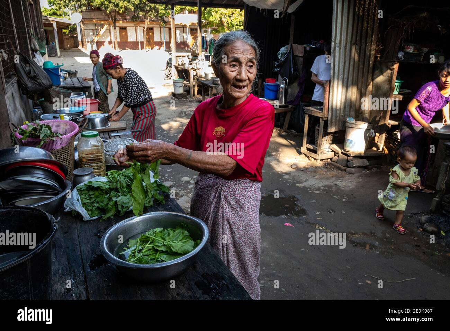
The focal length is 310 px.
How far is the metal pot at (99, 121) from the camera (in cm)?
455.5
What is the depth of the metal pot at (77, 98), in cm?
579.7
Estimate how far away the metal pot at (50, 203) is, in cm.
219.3
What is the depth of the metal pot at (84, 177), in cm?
259.8
